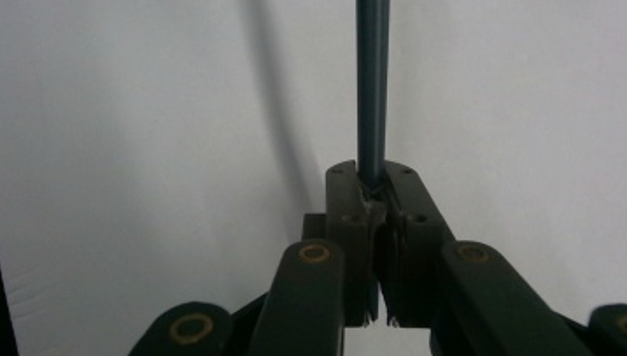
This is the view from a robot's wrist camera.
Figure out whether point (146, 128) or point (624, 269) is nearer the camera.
Point (146, 128).

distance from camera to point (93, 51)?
Around 0.120 m.

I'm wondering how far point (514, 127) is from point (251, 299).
Around 0.124 m.

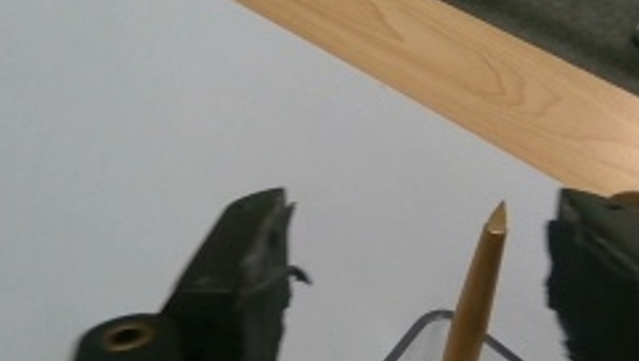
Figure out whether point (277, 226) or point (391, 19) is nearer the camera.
Point (277, 226).

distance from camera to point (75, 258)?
Around 0.250 m.

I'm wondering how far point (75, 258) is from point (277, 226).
Around 0.187 m.

